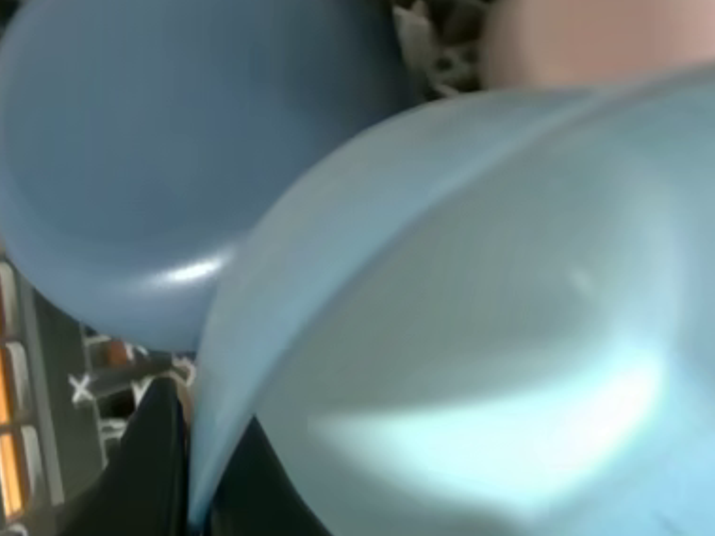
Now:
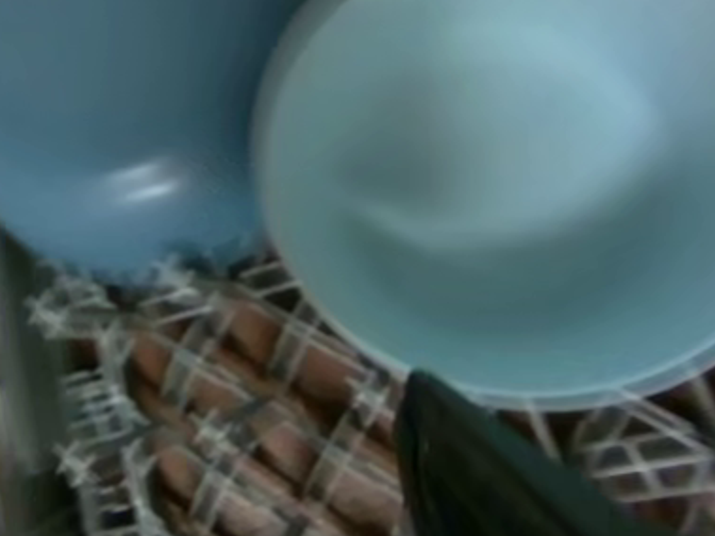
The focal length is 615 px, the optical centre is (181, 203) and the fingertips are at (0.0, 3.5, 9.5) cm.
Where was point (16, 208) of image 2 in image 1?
[47, 285]
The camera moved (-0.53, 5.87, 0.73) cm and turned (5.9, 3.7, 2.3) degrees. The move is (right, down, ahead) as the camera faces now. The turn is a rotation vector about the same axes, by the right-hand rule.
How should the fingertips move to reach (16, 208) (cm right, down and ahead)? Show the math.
Match in image 1: (47, 285)
Lens distortion: small
With the camera's turn undone = (47, 285) rotated by (-5.9, -3.7, -2.3) degrees = (6, 359)
Parallax in y = 359 − 208 = 151 px
Pixels from centre = 359 − 203 = 156 px
Depth = (focal length × move down − pixels from centre × move ahead) ÷ parallax = (615 × 5.87 − 156 × 0.73) ÷ 151 = (3610.05 − 113.88) ÷ 151 = 3496.17 ÷ 151 = 23.2 cm
Right of the camera = (x − centre x) × depth ÷ focal length = (16 − 181) × 23.2 ÷ 615 = -6.2 cm
Down from the camera = (y − centre y) × depth ÷ focal length = (208 − 203) × 23.2 ÷ 615 = 0.2 cm
From the fingertips = (right, down, depth) − fingertips = (-6.2, 0.2, 23.2) − (0.0, 3.5, 9.5) = (-6.2, -3.3, 13.7) cm
Between the fingers? no
